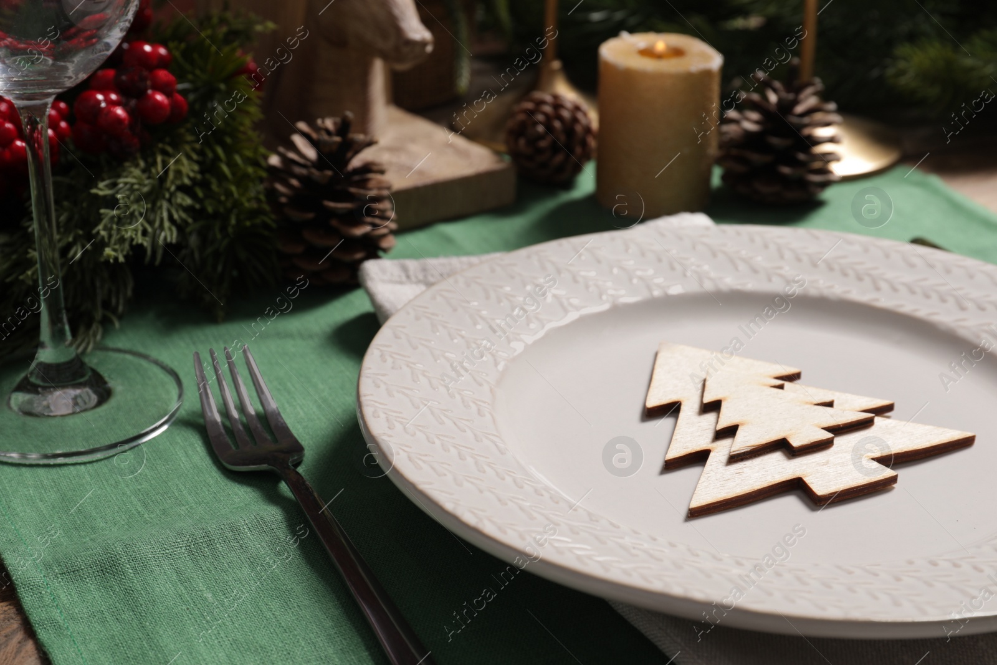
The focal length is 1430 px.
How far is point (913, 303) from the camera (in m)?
0.521
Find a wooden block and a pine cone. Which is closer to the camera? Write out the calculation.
Wooden block: pixel (438, 171), depth ~ 67.3 cm
Pine cone: pixel (329, 204), depth ~ 58.1 cm
Depths: 58.1 < 67.3
Closer to the camera: pine cone
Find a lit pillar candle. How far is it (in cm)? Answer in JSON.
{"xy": [656, 123], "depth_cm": 65.6}
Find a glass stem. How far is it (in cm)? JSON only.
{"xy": [48, 254], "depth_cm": 49.3}
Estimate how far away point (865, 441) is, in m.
0.447
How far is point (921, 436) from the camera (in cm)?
44.9
